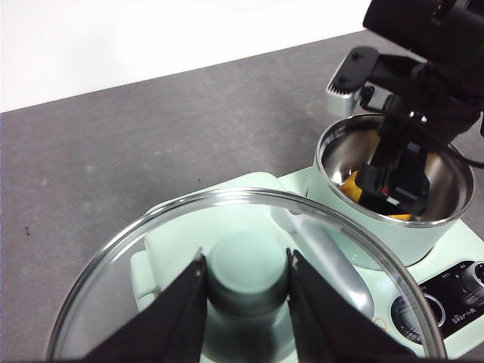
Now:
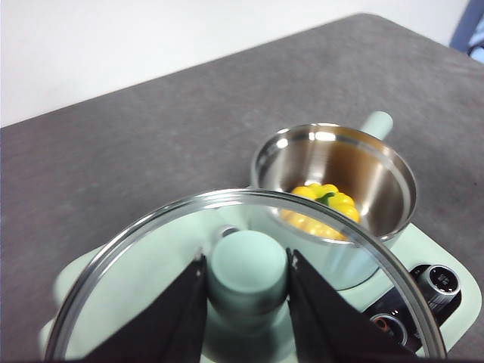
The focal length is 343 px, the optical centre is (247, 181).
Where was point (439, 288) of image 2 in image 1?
[482, 282]
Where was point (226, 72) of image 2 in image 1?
[293, 61]
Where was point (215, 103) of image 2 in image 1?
[280, 90]
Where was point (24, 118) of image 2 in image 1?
[111, 85]
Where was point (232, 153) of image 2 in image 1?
[292, 138]
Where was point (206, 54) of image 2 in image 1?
[276, 42]
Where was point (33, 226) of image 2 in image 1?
[116, 178]
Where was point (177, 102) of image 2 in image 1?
[245, 85]
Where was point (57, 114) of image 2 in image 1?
[139, 85]
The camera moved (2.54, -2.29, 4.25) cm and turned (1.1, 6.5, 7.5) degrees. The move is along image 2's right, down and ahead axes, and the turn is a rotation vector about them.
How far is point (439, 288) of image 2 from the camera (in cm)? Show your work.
In image 1: (482, 282)
Lens distortion: small
Without the rotation = (482, 282) rotated by (-1.1, -6.5, -7.5) degrees = (440, 255)
Parallax in y = 255 − 288 = -33 px
Pixels from centre = 255 − 181 = 74 px
Depth = (focal length × move down − pixels from centre × move ahead) ÷ parallax = (343 × (-2.29) − 74 × 4.25) ÷ (-33) = (-785.47 − 314.5) ÷ (-33) = -1099.97 ÷ (-33) = 33.3 cm
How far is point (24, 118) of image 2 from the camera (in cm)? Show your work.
In image 1: (111, 85)
Lens distortion: small
Without the rotation = (111, 85) rotated by (-1.1, -6.5, -7.5) degrees = (53, 109)
Parallax in x = 53 − 24 = 29 px
Pixels from centre = 53 − 247 = -194 px
Depth = (focal length × move right − pixels from centre × move ahead) ÷ parallax = (343 × 2.54 − (-194) × 4.25) ÷ 29 = (871.22 − (-824.5)) ÷ 29 = 1695.72 ÷ 29 = 58.5 cm
